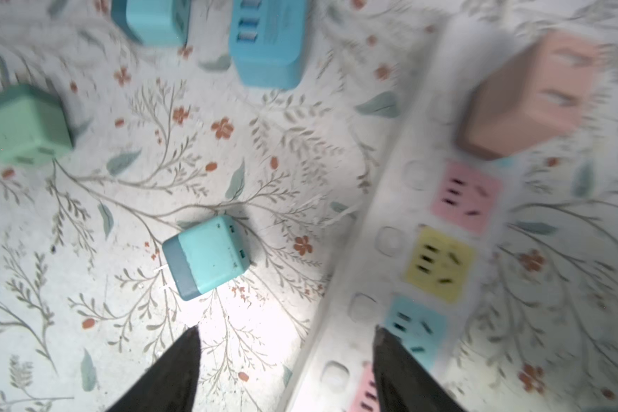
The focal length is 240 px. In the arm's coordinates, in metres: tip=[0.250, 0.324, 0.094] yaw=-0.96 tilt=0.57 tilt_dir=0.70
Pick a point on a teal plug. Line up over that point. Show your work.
Teal plug: at (205, 256)
Where the gripper would land: (291, 290)
Offset right in the picture ≈ -0.055 m
Offset up in the picture ≈ 0.025 m
Picture right, in the arm's axes = (cos(yaw), sin(yaw)) = (cos(-0.96), sin(-0.96)) = (0.574, -0.819)
Picture up, in the arm's axes = (-sin(yaw), cos(yaw)) = (0.819, 0.574)
Move = offset right * picture right + offset up * picture up = -0.055 * (0.574, -0.819) + 0.025 * (0.819, 0.574) = (-0.011, 0.059) m
New position = tip + move = (0.250, 0.324) + (-0.011, 0.059) = (0.239, 0.383) m
Distance to move = sqrt((-0.011)^2 + 0.059^2) = 0.060 m
Already lined up (within 0.02 m)? 0.060 >= 0.02, so no
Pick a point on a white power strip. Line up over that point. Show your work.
White power strip: at (393, 256)
Where the gripper would land: (291, 290)
Offset right in the picture ≈ 0.064 m
Offset up in the picture ≈ 0.026 m
Picture right, in the arm's axes = (cos(yaw), sin(yaw)) = (cos(-0.96), sin(-0.96)) = (0.574, -0.819)
Picture up, in the arm's axes = (-sin(yaw), cos(yaw)) = (0.819, 0.574)
Move = offset right * picture right + offset up * picture up = 0.064 * (0.574, -0.819) + 0.026 * (0.819, 0.574) = (0.058, -0.037) m
New position = tip + move = (0.250, 0.324) + (0.058, -0.037) = (0.308, 0.287) m
Distance to move = sqrt(0.058^2 + (-0.037)^2) = 0.069 m
Already lined up (within 0.02 m)? 0.069 >= 0.02, so no
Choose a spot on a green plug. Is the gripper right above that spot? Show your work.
Green plug: at (25, 124)
Where the gripper would land: (291, 290)
Offset right in the picture ≈ -0.187 m
Offset up in the picture ≈ 0.113 m
Picture right, in the arm's axes = (cos(yaw), sin(yaw)) = (cos(-0.96), sin(-0.96)) = (0.574, -0.819)
Picture up, in the arm's axes = (-sin(yaw), cos(yaw)) = (0.819, 0.574)
Move = offset right * picture right + offset up * picture up = -0.187 * (0.574, -0.819) + 0.113 * (0.819, 0.574) = (-0.015, 0.218) m
New position = tip + move = (0.250, 0.324) + (-0.015, 0.218) = (0.235, 0.542) m
Distance to move = sqrt((-0.015)^2 + 0.218^2) = 0.219 m
Lined up (within 0.02 m)? 0.219 >= 0.02, so no
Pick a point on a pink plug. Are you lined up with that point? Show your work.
Pink plug: at (532, 95)
Where the gripper would land: (291, 290)
Offset right in the picture ≈ 0.104 m
Offset up in the picture ≈ 0.093 m
Picture right, in the arm's axes = (cos(yaw), sin(yaw)) = (cos(-0.96), sin(-0.96)) = (0.574, -0.819)
Picture up, in the arm's axes = (-sin(yaw), cos(yaw)) = (0.819, 0.574)
Move = offset right * picture right + offset up * picture up = 0.104 * (0.574, -0.819) + 0.093 * (0.819, 0.574) = (0.136, -0.032) m
New position = tip + move = (0.250, 0.324) + (0.136, -0.032) = (0.386, 0.292) m
Distance to move = sqrt(0.136^2 + (-0.032)^2) = 0.140 m
Lined up (within 0.02 m)? 0.140 >= 0.02, so no
